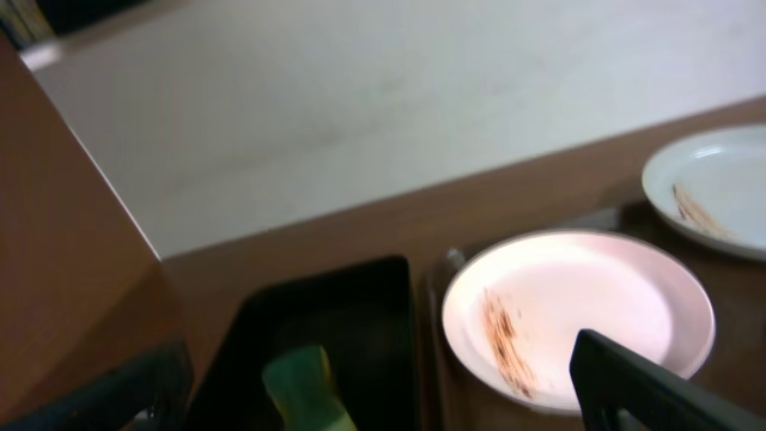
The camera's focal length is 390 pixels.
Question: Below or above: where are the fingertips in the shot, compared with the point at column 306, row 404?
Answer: above

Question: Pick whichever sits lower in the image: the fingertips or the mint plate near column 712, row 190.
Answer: the fingertips

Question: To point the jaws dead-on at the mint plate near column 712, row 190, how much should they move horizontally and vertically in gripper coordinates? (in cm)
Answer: right by 31.8 cm, down by 7.0 cm

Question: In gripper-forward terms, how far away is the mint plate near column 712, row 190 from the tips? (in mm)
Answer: 276 mm

